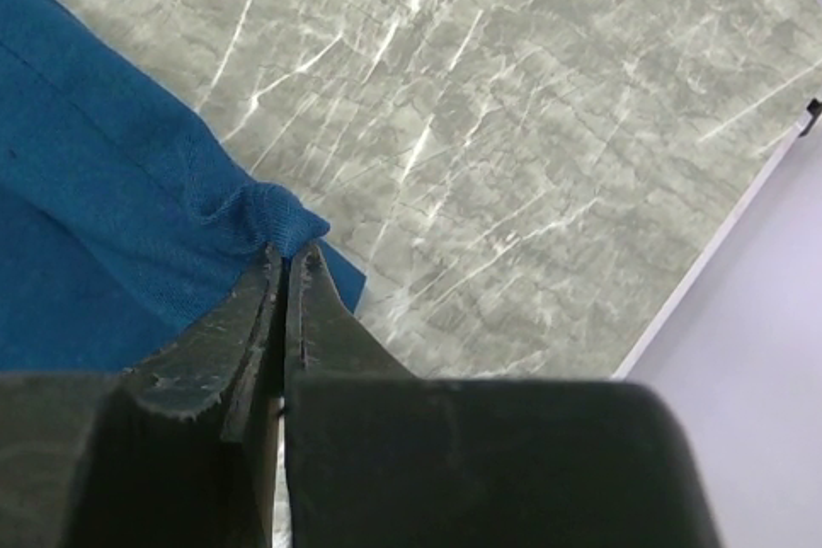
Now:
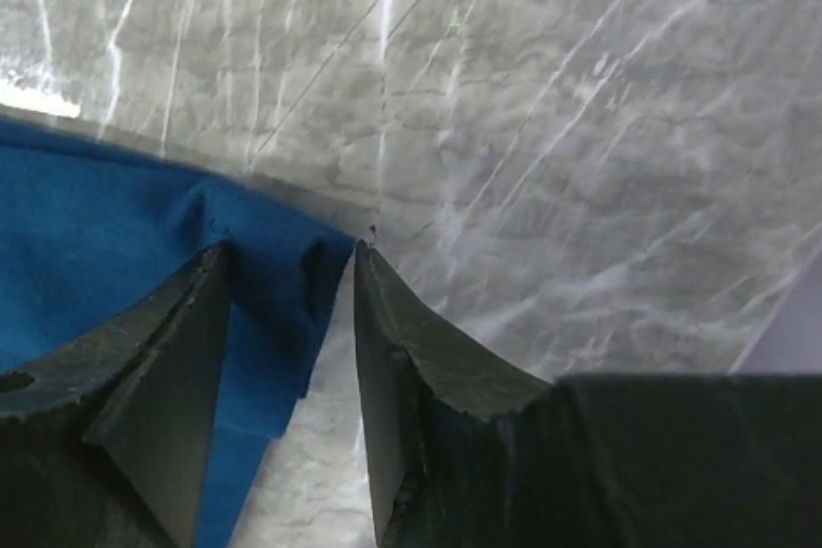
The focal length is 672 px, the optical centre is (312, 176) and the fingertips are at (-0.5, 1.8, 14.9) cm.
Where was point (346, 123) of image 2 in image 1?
[368, 208]
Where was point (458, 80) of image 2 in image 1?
[437, 211]
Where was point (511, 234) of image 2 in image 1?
[435, 324]
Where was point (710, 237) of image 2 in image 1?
[542, 371]
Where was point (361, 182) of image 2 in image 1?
[361, 250]
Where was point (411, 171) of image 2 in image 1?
[392, 255]
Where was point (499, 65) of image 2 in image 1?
[461, 213]
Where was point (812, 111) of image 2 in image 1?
[603, 310]
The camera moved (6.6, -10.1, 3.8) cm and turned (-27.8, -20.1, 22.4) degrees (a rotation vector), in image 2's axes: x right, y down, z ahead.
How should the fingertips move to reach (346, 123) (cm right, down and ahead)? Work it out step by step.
In image 1: (368, 208)
Lens distortion: small
Without the rotation = (368, 208) rotated by (27.8, 20.1, -22.4) degrees = (580, -234)
Disparity in y = -234 - 123 = -357 px
Pixels from centre = -234 - 176 = -410 px
Depth = (focal length * move down - pixels from centre * move ahead) / disparity = (672 * (-10.1) - (-410) * 3.8) / (-357) = (-6787.2 - (-1558)) / (-357) = -5229.2 / (-357) = 14.6 cm
Right of the camera = (x - centre x) * depth / focal length = (346 - 312) * 14.6 / 672 = 0.7 cm
Down from the camera = (y - centre y) * depth / focal length = (123 - 176) * 14.6 / 672 = -1.2 cm
From the fingertips = (right, down, depth) - fingertips = (0.7, -1.2, 14.6) - (-0.5, 1.8, 14.9) = (1.2, -3.0, -0.3) cm
Would the fingertips close on that exact spot? no
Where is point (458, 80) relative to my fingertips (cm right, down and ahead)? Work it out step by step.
In image 1: (437, 211)
Lens distortion: small
Without the rotation = (437, 211) rotated by (27.8, 20.1, -22.4) degrees = (674, -277)
Disparity in y = -277 - 80 = -357 px
Pixels from centre = -277 - 176 = -453 px
Depth = (focal length * move down - pixels from centre * move ahead) / disparity = (672 * (-10.1) - (-453) * 3.8) / (-357) = (-6787.2 - (-1721.4)) / (-357) = -5065.8 / (-357) = 14.2 cm
Right of the camera = (x - centre x) * depth / focal length = (458 - 312) * 14.2 / 672 = 3.1 cm
Down from the camera = (y - centre y) * depth / focal length = (80 - 176) * 14.2 / 672 = -2.0 cm
From the fingertips = (right, down, depth) - fingertips = (3.1, -2.0, 14.2) - (-0.5, 1.8, 14.9) = (3.6, -3.8, -0.7) cm
Would the fingertips close on that exact spot? no
